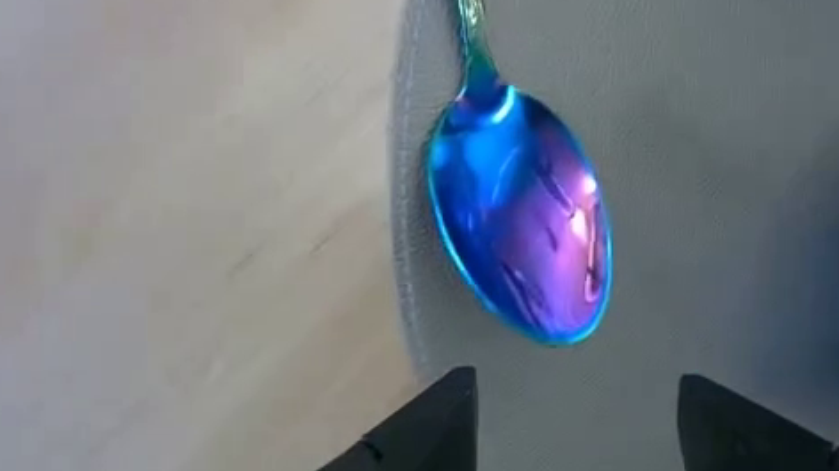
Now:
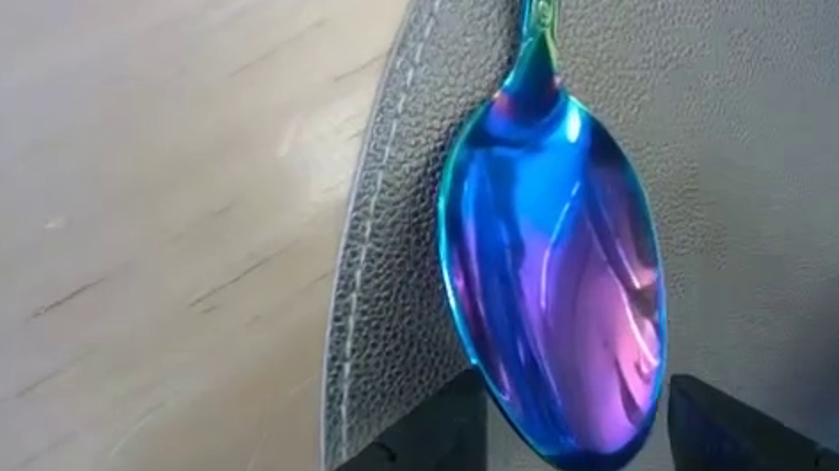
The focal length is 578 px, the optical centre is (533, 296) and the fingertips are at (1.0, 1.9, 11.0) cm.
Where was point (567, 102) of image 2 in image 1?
[508, 90]
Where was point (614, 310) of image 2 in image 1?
[559, 224]
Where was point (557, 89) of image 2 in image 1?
[500, 85]
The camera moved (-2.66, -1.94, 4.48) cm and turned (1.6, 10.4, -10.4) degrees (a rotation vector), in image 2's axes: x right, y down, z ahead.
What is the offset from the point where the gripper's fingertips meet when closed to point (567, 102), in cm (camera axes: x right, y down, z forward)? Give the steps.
Same point in image 1: (508, 90)
Lens distortion: small
Without the rotation = (508, 90) rotated by (-1.6, -10.4, 10.4) degrees = (439, 94)
Shift in x = 439 - 567 = -128 px
Pixels from centre = 439 - 533 = -94 px
Depth = (focal length * move right - pixels from centre * move ahead) / shift = (578 * (-2.66) - (-94) * 4.48) / (-128) = (-1537.48 - (-421.12)) / (-128) = -1116.36 / (-128) = 8.7 cm
Right of the camera = (x - centre x) * depth / focal length = (567 - 533) * 8.7 / 578 = 0.5 cm
Down from the camera = (y - centre y) * depth / focal length = (102 - 296) * 8.7 / 578 = -2.9 cm
Offset = (right, down, depth) - fingertips = (0.5, -2.9, 8.7) - (1.0, 1.9, 11.0) = (-0.5, -4.8, -2.3) cm
Between the fingers? no
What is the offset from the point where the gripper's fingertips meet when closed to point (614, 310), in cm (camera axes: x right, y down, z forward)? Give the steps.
Same point in image 1: (559, 224)
Lens distortion: small
Without the rotation = (559, 224) rotated by (-1.6, -10.4, 10.4) degrees = (465, 236)
Shift in x = 465 - 614 = -149 px
Pixels from centre = 465 - 533 = -68 px
Depth = (focal length * move right - pixels from centre * move ahead) / shift = (578 * (-2.66) - (-68) * 4.48) / (-149) = (-1537.48 - (-304.64)) / (-149) = -1232.84 / (-149) = 8.3 cm
Right of the camera = (x - centre x) * depth / focal length = (614 - 533) * 8.3 / 578 = 1.2 cm
Down from the camera = (y - centre y) * depth / focal length = (310 - 296) * 8.3 / 578 = 0.2 cm
Offset = (right, down, depth) - fingertips = (1.2, 0.2, 8.3) - (1.0, 1.9, 11.0) = (0.2, -1.7, -2.7) cm
Between the fingers? no
